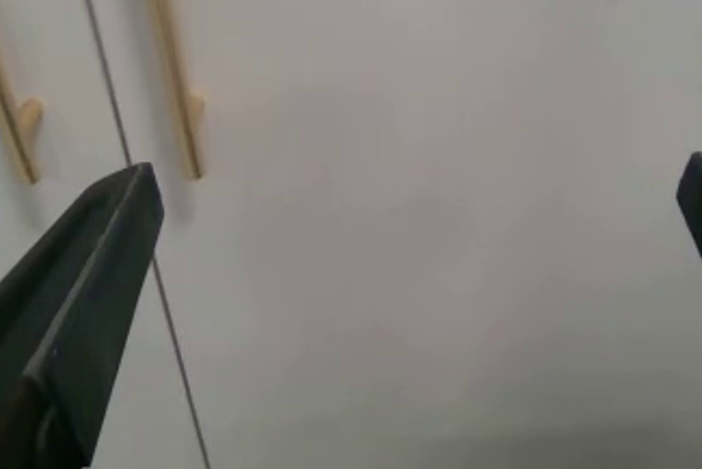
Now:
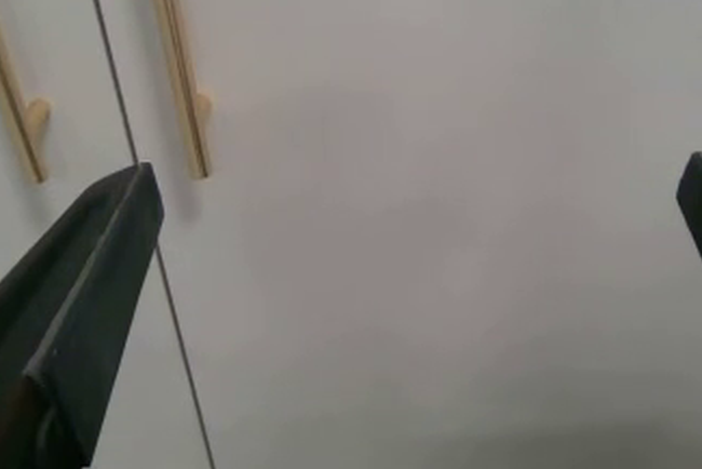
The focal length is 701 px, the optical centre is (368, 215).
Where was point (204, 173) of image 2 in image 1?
[197, 174]
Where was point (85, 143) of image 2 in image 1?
[78, 144]
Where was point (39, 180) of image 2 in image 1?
[32, 181]
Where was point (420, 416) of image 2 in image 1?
[416, 416]
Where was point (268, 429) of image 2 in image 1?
[264, 429]
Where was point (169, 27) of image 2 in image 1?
[162, 27]
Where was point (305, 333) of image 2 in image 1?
[301, 334]
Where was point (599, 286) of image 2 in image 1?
[595, 286]
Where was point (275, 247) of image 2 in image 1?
[270, 248]
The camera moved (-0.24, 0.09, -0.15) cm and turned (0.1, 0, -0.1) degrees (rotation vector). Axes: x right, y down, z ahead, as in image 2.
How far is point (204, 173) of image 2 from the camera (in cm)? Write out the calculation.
In image 1: (197, 174)
Lens distortion: small
With the camera's turn undone = (197, 174) rotated by (-0.1, 0, 0.1) degrees = (197, 175)
Parallax in x = 197 − 204 = -7 px, too small to triangulate
Depth by eye ≈ 32.4 cm
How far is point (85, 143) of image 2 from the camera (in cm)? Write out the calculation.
In image 1: (78, 144)
Lens distortion: small
With the camera's turn undone = (78, 144) rotated by (-0.1, 0, 0.1) degrees = (78, 145)
Parallax in x = 78 − 85 = -7 px, too small to triangulate
Depth by eye ≈ 32.1 cm
